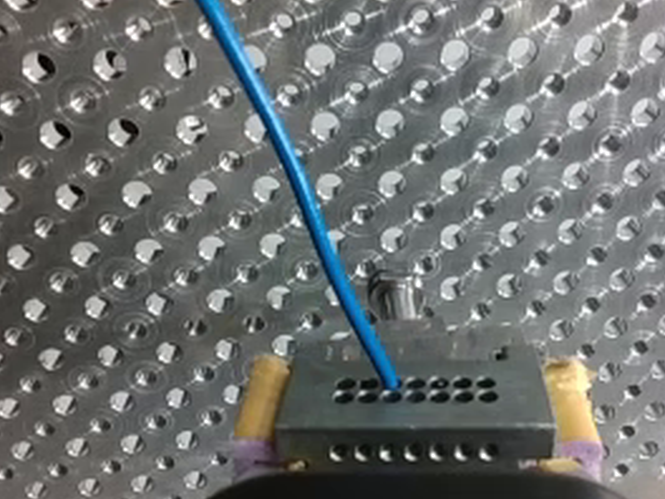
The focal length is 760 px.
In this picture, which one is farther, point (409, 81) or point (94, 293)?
point (94, 293)

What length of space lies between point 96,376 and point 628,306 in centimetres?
19.0

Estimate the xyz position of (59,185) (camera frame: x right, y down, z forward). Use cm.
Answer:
(-8.4, -2.0, 24.5)

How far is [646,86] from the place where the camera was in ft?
0.742

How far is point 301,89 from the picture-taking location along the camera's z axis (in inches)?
9.05

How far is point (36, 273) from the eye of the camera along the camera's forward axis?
25.9 cm

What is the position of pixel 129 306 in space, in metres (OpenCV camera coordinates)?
(-0.068, 0.019, 0.264)

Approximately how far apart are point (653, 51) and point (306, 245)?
0.124 metres

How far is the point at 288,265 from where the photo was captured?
0.256 m

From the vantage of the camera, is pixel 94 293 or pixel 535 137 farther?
pixel 94 293

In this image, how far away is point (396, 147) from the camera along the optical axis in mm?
237

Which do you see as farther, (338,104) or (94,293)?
(94,293)

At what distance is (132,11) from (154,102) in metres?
0.026

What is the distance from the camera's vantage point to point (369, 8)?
219 mm

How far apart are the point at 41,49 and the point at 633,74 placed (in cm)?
17.3

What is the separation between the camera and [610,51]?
0.222 metres

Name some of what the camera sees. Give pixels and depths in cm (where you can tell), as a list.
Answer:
- metal pin (396, 293): 25.0 cm
- dark connector (414, 412)
- blue cable (295, 180)

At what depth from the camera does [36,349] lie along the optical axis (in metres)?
0.272
